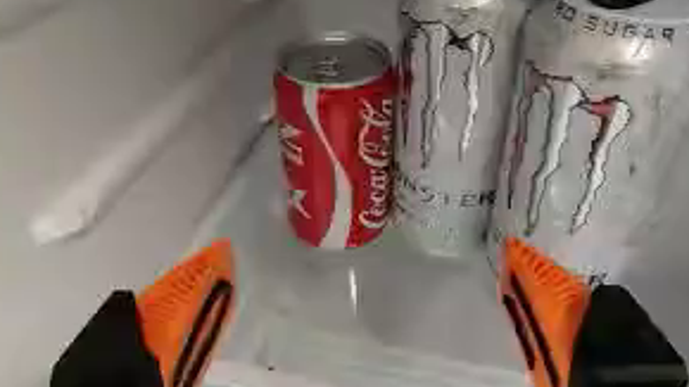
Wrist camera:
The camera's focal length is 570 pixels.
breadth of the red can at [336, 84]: 52mm
